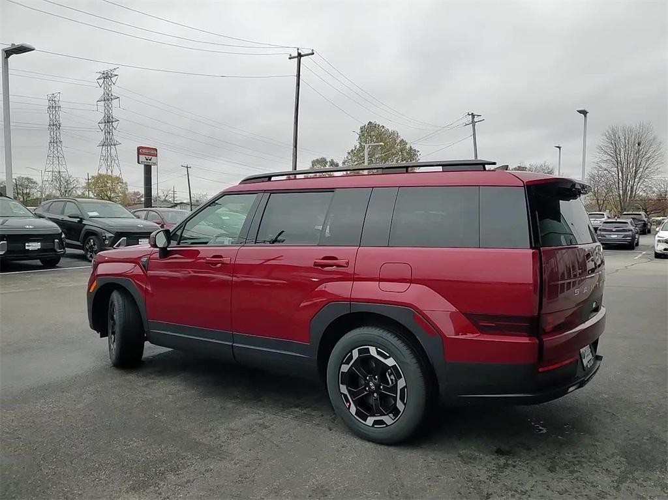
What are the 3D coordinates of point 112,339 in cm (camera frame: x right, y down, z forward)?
(-216, 87, 494)

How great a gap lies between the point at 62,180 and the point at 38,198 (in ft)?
11.3

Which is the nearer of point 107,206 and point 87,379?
point 87,379

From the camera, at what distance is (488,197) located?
10.1ft

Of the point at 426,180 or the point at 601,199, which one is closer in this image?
the point at 426,180

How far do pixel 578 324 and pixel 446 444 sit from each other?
1.13 m

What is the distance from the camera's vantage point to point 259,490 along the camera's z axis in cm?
271

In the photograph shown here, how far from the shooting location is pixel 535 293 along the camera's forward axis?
110 inches

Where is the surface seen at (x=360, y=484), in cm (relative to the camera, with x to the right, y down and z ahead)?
(14, 129, 277)

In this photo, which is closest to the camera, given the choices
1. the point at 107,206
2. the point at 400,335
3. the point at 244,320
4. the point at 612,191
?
the point at 400,335

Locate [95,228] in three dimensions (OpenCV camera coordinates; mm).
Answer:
(-6209, -561, 13156)

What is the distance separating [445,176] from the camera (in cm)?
329

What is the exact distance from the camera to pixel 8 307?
25.3 feet

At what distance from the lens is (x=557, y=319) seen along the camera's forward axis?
293cm

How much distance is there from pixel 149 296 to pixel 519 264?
3.24 metres

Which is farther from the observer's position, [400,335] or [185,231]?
[185,231]

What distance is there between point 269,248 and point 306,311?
602 mm

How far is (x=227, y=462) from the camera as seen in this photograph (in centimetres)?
302

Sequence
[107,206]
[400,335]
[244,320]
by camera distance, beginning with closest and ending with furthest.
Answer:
[400,335] → [244,320] → [107,206]

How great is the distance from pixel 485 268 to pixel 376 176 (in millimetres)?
1102

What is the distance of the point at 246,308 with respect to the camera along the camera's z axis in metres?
3.84

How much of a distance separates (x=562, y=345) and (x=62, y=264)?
13512 millimetres

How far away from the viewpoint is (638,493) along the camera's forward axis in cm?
268
